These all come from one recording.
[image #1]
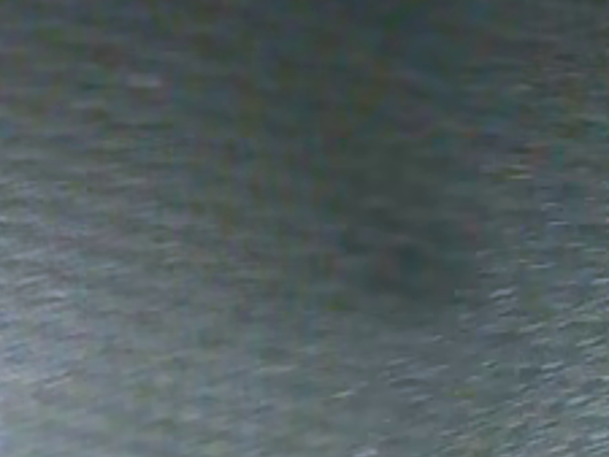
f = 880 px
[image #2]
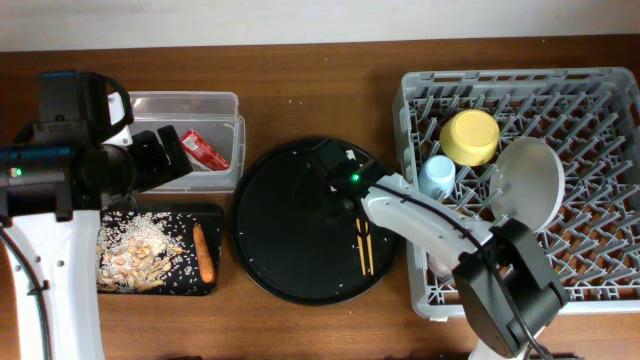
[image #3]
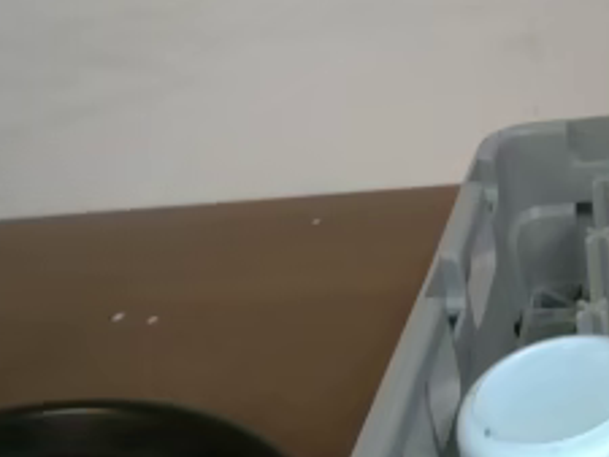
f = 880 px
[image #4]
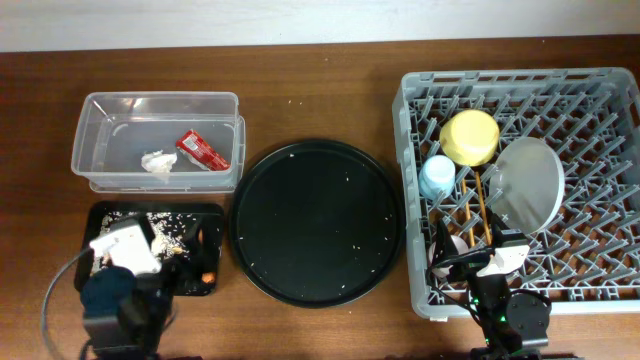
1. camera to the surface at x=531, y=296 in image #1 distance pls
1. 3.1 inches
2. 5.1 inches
2.
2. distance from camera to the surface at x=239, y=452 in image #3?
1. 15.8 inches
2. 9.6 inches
1.
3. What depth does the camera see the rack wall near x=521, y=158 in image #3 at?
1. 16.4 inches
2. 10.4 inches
1.
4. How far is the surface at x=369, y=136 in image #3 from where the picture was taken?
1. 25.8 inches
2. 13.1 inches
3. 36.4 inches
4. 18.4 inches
1.
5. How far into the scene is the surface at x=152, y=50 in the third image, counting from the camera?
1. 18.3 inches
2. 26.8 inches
2.
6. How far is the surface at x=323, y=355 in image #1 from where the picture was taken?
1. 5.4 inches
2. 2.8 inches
1.
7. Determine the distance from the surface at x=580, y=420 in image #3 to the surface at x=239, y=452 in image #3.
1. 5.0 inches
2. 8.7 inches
2.
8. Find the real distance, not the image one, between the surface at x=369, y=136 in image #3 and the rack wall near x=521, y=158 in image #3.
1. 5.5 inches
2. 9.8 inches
2.
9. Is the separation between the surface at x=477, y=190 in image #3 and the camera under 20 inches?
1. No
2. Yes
2.
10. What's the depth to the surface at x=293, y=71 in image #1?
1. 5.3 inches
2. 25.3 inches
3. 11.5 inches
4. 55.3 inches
1.
